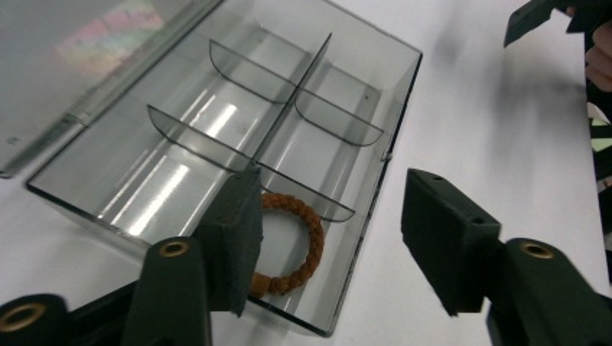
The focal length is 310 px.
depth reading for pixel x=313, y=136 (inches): 8.2
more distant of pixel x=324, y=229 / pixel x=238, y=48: pixel x=238, y=48
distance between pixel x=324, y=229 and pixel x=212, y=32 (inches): 5.3
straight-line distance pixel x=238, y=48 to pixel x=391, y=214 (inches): 6.2
